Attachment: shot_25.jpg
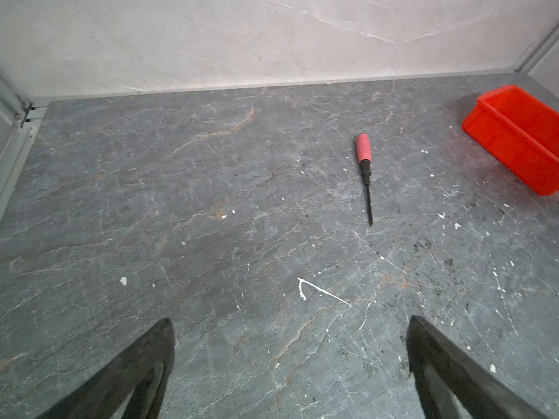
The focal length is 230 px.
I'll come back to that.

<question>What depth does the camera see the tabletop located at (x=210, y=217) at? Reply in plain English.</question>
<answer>The z-distance from the camera to the tabletop located at (x=210, y=217) is 32.6 cm.</answer>
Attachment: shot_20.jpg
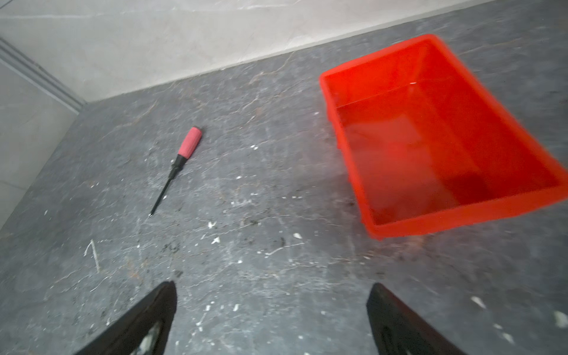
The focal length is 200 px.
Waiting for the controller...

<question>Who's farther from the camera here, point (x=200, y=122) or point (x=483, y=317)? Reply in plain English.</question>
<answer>Between point (x=200, y=122) and point (x=483, y=317), the one lying at greater depth is point (x=200, y=122).</answer>
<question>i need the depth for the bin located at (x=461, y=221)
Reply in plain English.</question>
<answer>Relative to the camera, the bin located at (x=461, y=221) sits at a depth of 14.5 cm.</answer>
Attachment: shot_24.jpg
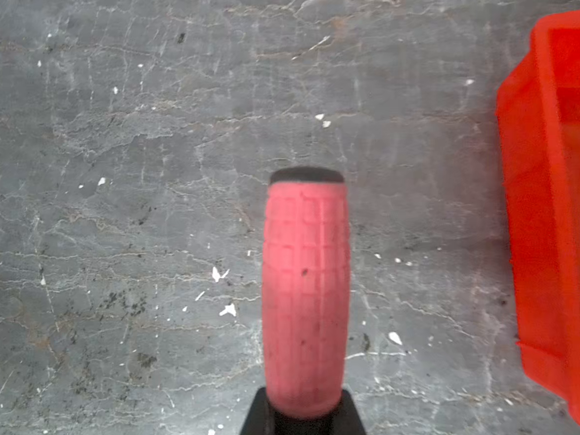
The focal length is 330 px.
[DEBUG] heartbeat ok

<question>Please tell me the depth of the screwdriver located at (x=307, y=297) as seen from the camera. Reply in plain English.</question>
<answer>In this image, the depth of the screwdriver located at (x=307, y=297) is roughly 6.9 cm.</answer>
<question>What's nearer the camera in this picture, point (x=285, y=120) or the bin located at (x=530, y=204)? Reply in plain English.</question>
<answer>Comparing point (x=285, y=120) with the bin located at (x=530, y=204), the nearer to the camera is the bin located at (x=530, y=204).</answer>
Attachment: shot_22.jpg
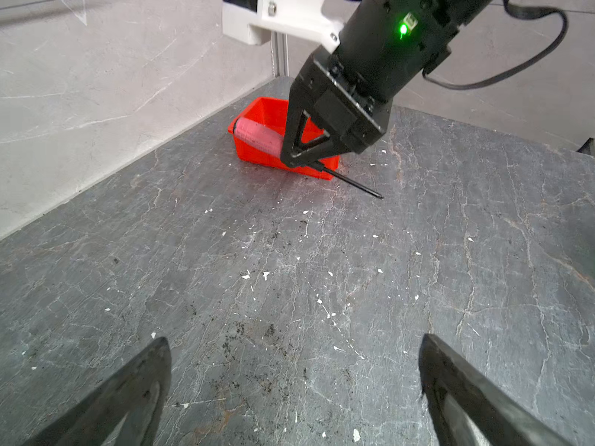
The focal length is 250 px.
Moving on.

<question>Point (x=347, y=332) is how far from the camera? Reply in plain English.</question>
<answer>Seen from the camera, point (x=347, y=332) lies at a depth of 27.1 cm.</answer>
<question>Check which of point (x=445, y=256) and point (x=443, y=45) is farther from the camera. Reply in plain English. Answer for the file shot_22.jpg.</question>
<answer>Measured from the camera, the farther of point (x=445, y=256) and point (x=443, y=45) is point (x=445, y=256).</answer>
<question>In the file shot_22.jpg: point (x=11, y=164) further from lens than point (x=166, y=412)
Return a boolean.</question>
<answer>true</answer>
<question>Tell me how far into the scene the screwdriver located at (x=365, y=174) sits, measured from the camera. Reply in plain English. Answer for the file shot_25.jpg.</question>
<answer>In camera coordinates, the screwdriver located at (x=365, y=174) has a depth of 36.6 cm.</answer>
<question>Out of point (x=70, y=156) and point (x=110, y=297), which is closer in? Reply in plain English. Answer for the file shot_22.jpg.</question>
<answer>When point (x=70, y=156) and point (x=110, y=297) are compared by distance to the camera, the closer is point (x=110, y=297).</answer>
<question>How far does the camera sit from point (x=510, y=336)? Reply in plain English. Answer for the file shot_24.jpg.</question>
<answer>Point (x=510, y=336) has a depth from the camera of 20.5 cm.</answer>
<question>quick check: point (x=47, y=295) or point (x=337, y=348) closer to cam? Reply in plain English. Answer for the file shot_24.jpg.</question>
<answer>Between point (x=47, y=295) and point (x=337, y=348), the lens is nearest to point (x=337, y=348).</answer>
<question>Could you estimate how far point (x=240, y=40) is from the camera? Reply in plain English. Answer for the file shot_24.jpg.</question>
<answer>Looking through the camera, point (x=240, y=40) is about 26.3 cm away.</answer>
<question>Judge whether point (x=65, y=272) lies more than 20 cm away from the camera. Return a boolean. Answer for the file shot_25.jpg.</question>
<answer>true</answer>
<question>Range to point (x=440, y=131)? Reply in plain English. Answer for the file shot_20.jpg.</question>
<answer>From the lens, point (x=440, y=131) is about 23.2 cm away.</answer>
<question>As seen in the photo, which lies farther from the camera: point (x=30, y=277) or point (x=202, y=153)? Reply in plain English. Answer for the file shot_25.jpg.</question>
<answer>Of the two, point (x=30, y=277) and point (x=202, y=153), the farther is point (x=202, y=153).</answer>
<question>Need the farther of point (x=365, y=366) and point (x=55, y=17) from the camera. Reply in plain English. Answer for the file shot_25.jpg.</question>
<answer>Of point (x=365, y=366) and point (x=55, y=17), the one with the larger depth is point (x=55, y=17).</answer>
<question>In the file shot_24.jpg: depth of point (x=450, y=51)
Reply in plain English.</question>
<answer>The distance from the camera to point (x=450, y=51) is 24.0 cm.</answer>
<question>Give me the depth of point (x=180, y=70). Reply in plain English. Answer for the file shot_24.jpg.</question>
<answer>The distance between the lens and point (x=180, y=70) is 26.5 cm.</answer>
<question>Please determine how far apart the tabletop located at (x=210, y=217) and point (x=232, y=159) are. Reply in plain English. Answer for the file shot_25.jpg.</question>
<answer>The estimated distance from point (x=232, y=159) to the tabletop located at (x=210, y=217) is 10.2 cm.</answer>
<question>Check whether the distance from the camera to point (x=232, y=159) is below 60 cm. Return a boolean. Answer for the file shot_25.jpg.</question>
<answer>true</answer>
